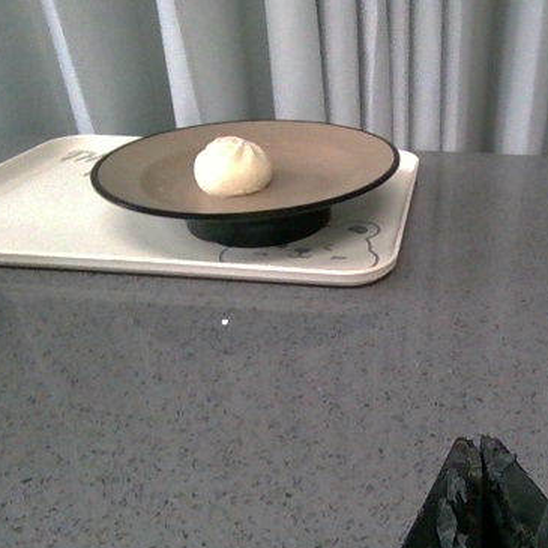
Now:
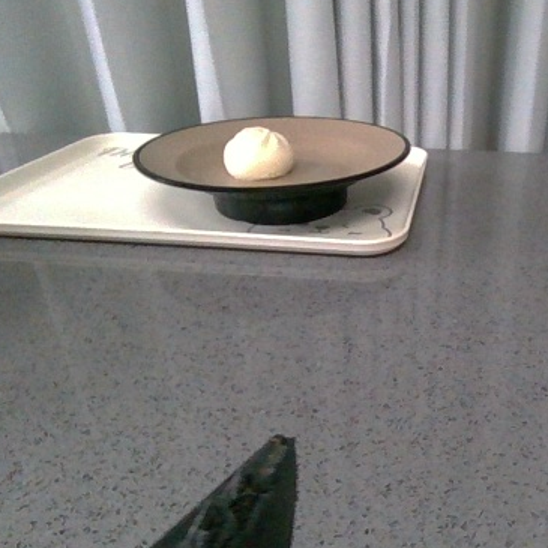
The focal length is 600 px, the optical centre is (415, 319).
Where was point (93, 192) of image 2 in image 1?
[54, 207]
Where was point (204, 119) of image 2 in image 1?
[178, 118]
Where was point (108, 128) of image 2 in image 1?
[75, 126]
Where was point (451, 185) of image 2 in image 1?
[444, 195]
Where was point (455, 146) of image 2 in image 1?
[449, 147]
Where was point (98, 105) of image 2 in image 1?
[63, 102]
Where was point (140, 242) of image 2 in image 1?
[101, 270]
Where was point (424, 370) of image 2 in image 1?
[413, 437]
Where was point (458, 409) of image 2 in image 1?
hidden
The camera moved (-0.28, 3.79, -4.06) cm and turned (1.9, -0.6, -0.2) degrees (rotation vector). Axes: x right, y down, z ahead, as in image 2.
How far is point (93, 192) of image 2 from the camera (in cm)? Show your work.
Same point in image 1: (54, 207)
Lens distortion: small
With the camera's turn undone = (54, 207) rotated by (-1.9, 0.6, 0.2) degrees = (65, 227)
Parallax in y = 227 - 192 = 35 px
Pixels from centre = 227 - 319 = -92 px
Depth = (focal length · move down - pixels from centre · move ahead) / parallax = (600 · 3.79 - (-92) · (-4.06)) / 35 = (2274 - 373.52) / 35 = 1900.48 / 35 = 54.3 cm
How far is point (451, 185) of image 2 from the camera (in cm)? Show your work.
Same point in image 1: (444, 195)
Lens distortion: small
With the camera's turn undone = (444, 195) rotated by (-1.9, 0.6, 0.2) degrees = (450, 216)
Parallax in y = 216 - 185 = 31 px
Pixels from centre = 216 - 319 = -103 px
Depth = (focal length · move down - pixels from centre · move ahead) / parallax = (600 · 3.79 - (-103) · (-4.06)) / 31 = (2274 - 418.18) / 31 = 1855.82 / 31 = 59.9 cm
